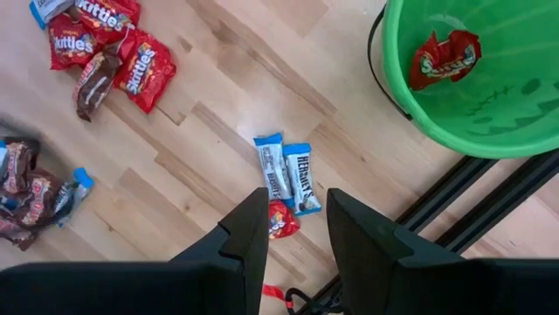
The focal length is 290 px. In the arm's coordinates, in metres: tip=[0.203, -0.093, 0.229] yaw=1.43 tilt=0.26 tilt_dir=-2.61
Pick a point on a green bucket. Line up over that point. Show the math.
Green bucket: pixel (487, 115)
Going straight down, the gripper lands at: (319, 140)
Offset right in the image ≈ 0.153 m
Offset up in the image ≈ 0.033 m
Image right, in the arm's axes = (cos(yaw), sin(yaw)) = (cos(1.43), sin(1.43)) = (0.140, 0.990)
Image up, in the arm's axes = (-sin(yaw), cos(yaw)) = (-0.990, 0.140)
Move = offset right × image right + offset up × image up = 0.153 × (0.140, 0.990) + 0.033 × (-0.990, 0.140) = (-0.011, 0.156) m
Target = tip + move = (0.203, -0.093) + (-0.011, 0.156) = (0.192, 0.063) m
Length of the move = √((-0.011)² + 0.156²) = 0.156 m
Lined up before moving (within 0.02 m)? 0.156 ≥ 0.02, so no
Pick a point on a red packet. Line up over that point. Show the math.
Red packet: pixel (445, 59)
Going straight down, the gripper lands at: (319, 140)
Offset right in the image ≈ 0.129 m
Offset up in the image ≈ 0.089 m
Image right, in the arm's axes = (cos(yaw), sin(yaw)) = (cos(1.43), sin(1.43)) = (0.140, 0.990)
Image up, in the arm's axes = (-sin(yaw), cos(yaw)) = (-0.990, 0.140)
Move = offset right × image right + offset up × image up = 0.129 × (0.140, 0.990) + 0.089 × (-0.990, 0.140) = (-0.070, 0.140) m
Target = tip + move = (0.203, -0.093) + (-0.070, 0.140) = (0.133, 0.047) m
Length of the move = √((-0.070)² + 0.140²) = 0.157 m
Lined up before moving (within 0.02 m)? 0.157 ≥ 0.02, so no
